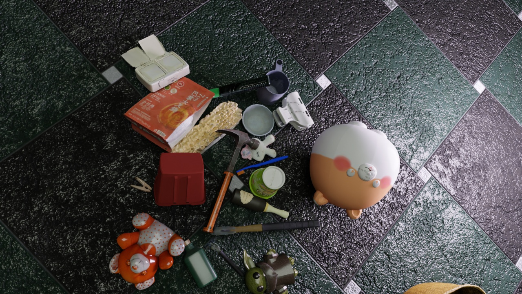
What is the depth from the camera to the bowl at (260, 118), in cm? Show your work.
Edges: (241, 120), (274, 120)
Real span across the line of sight ≈ 10.5 cm
Apparent span = 274 - 241 = 33 px
Focal length ≈ 370 px
Distance from the camera = focal length · real span / apparent span = 370 · 10.5 / 33 = 117.7 cm
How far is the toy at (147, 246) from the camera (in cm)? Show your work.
Edges: (165, 225), (123, 278)
Real span across the line of sight ≈ 18.1 cm
Apparent span = √((165 - 123)² + (278 - 225)²) = 68 px
Distance from the camera = focal length · real span / apparent span = 370 · 18.1 / 68 = 98.5 cm
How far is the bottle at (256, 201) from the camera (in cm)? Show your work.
Edges: (232, 194), (289, 215)
Real span across the line of sight ≈ 18.4 cm
Apparent span = √((289 - 232)² + (215 - 194)²) = 61 px
Distance from the camera = focal length · real span / apparent span = 370 · 18.4 / 61 = 111.6 cm
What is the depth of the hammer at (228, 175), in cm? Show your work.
Edges: (226, 129), (211, 233)
Real span across the line of sight ≈ 30.3 cm
Apparent span = √((226 - 211)² + (233 - 129)²) = 105 px
Distance from the camera = focal length · real span / apparent span = 370 · 30.3 / 105 = 106.8 cm
